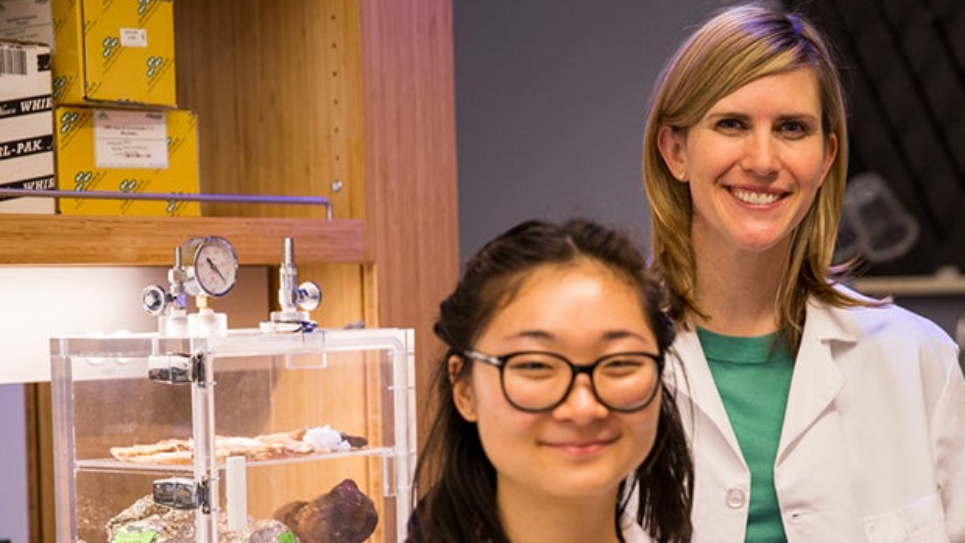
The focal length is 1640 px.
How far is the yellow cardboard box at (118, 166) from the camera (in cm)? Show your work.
Edges: (55, 161), (199, 161)
Physical size ≈ 26.4 cm
Apparent size = 199 - 55 = 144 px
Distance from the camera = focal length * physical size / apparent size = 1640 * 26.4 / 144 = 300.7 cm
